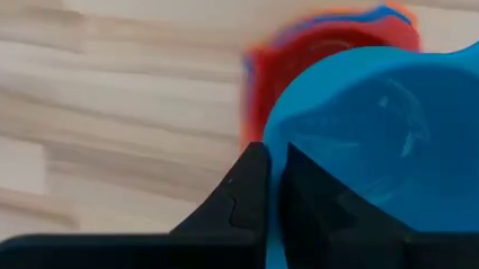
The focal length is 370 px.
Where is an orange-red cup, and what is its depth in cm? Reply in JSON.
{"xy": [268, 73], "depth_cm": 21.7}
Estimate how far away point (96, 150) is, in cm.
25.5
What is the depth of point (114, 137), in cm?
25.0
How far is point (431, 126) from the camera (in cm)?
13.0
